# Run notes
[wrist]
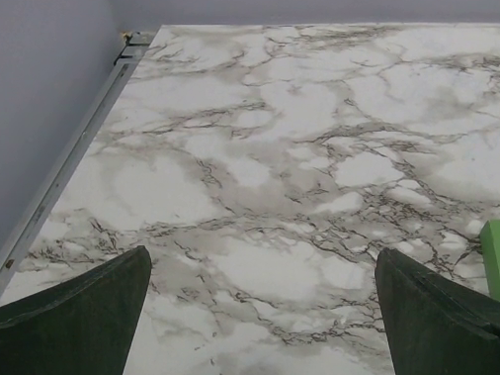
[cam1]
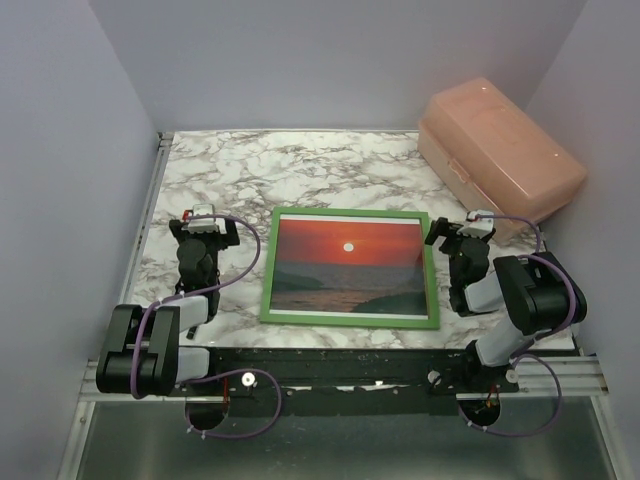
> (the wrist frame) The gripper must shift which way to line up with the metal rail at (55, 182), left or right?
left
